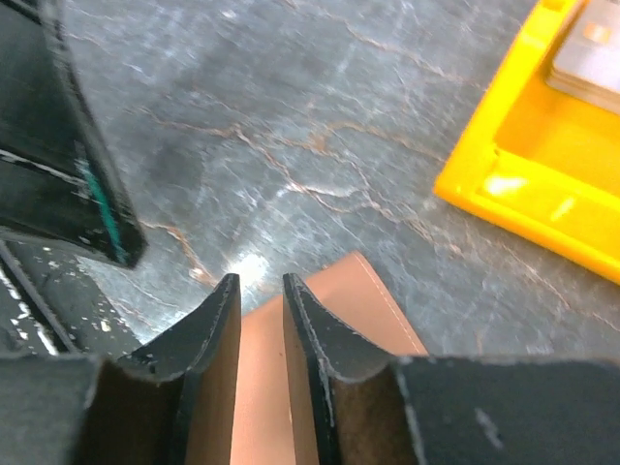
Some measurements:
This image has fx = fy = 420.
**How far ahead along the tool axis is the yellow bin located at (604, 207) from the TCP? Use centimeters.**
2.3 centimeters

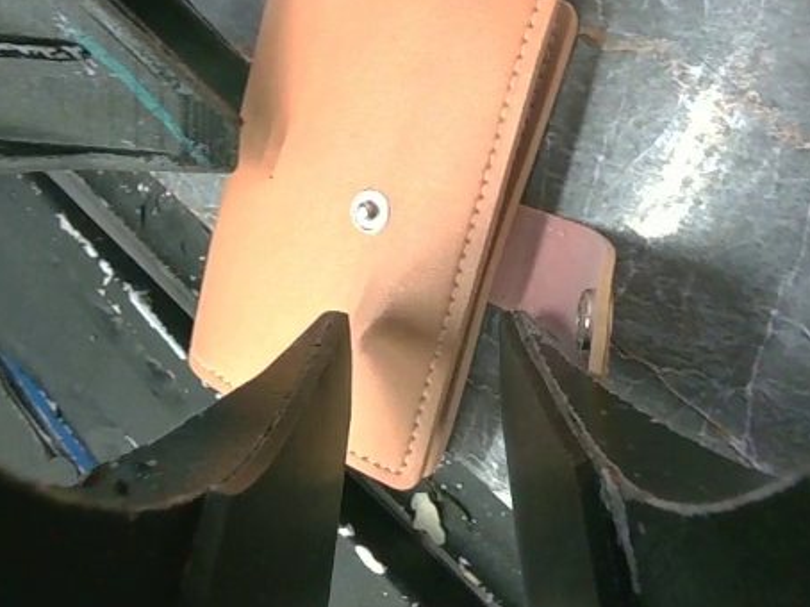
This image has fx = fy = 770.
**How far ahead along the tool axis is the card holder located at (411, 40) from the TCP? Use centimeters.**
4.4 centimeters

